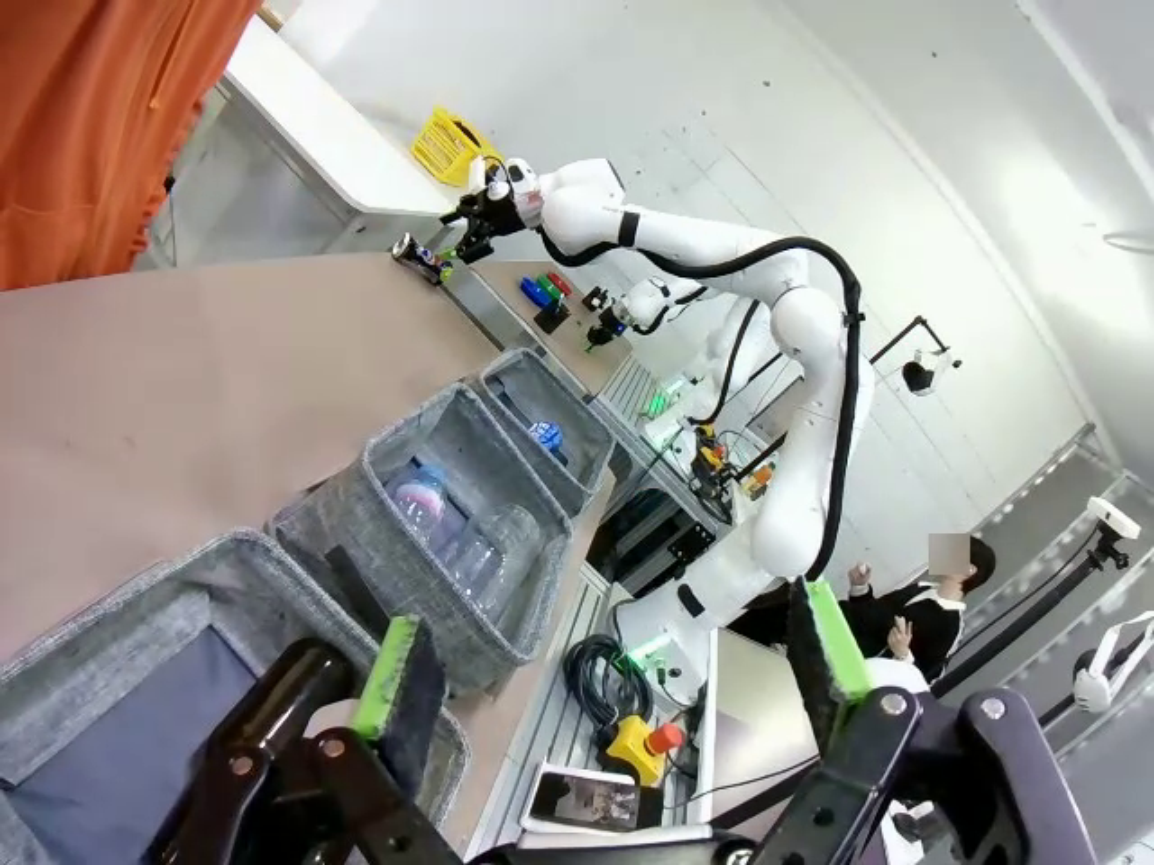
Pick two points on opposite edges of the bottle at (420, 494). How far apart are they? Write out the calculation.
Actual span: about 5.6 cm
Endpoints: (405, 479), (442, 516)
Apparent span = sqrt((442 - 405)^2 + (516 - 479)^2) = 52 px
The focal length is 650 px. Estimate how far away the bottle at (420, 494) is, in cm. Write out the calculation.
Depth = focal length * actual span / apparent span = 650 * 5.6 / 52 = 70.0 cm
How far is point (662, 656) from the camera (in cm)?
103.0
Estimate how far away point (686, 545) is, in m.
2.273
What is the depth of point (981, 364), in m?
3.147
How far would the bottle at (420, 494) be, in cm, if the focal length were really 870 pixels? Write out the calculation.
Depth = focal length * actual span / apparent span = 870 * 5.6 / 52 = 93.7 cm
